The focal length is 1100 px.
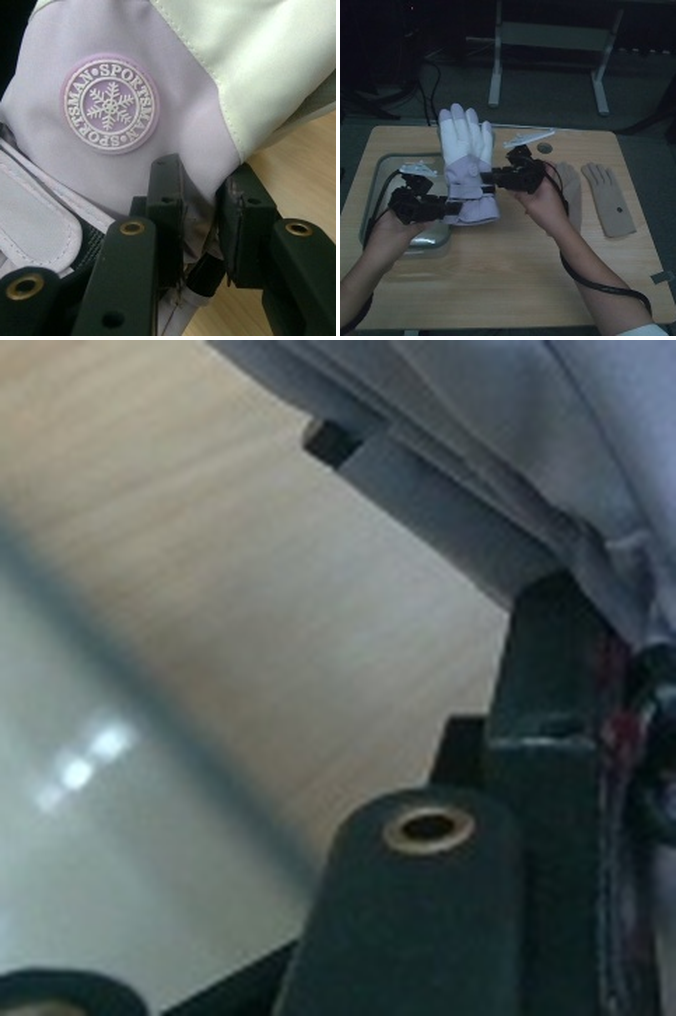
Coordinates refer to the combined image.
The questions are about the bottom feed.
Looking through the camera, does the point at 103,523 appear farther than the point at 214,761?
Yes

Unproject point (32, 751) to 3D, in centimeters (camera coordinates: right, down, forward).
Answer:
(-6.6, 1.6, 27.3)

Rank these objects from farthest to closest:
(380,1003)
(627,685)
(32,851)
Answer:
1. (32,851)
2. (627,685)
3. (380,1003)

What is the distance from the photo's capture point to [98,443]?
1.020ft

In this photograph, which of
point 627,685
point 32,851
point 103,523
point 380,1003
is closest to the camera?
point 380,1003

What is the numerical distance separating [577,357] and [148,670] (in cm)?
22.0

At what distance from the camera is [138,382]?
0.320 m

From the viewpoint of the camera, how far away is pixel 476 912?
0.065 metres

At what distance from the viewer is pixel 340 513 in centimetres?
30.5

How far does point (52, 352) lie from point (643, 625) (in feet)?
0.890

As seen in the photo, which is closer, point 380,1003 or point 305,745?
point 380,1003

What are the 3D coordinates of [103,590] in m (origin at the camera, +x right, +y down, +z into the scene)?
(-0.055, -0.022, 0.293)

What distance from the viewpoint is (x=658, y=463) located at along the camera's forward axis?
7.3cm

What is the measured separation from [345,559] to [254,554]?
2.3 cm

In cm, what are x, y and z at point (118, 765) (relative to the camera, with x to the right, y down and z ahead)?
(-4.8, 2.0, 27.3)

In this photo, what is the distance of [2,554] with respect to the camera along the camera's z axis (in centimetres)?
29.6

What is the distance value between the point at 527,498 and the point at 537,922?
0.035 m

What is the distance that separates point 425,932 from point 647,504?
1.32 inches

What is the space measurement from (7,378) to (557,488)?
265 mm

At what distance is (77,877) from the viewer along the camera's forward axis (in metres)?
0.261

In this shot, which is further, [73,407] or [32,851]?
[73,407]

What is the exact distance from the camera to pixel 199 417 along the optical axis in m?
0.316

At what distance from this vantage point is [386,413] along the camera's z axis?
0.099m
